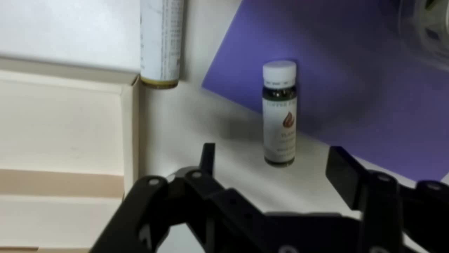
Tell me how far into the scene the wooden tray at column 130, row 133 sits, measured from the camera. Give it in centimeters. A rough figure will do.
18
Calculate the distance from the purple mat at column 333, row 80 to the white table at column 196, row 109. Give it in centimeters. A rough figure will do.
11
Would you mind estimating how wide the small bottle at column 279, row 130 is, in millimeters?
25
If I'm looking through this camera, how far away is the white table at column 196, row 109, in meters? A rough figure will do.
0.19
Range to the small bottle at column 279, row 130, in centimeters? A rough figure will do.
19
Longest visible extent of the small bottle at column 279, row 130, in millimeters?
79
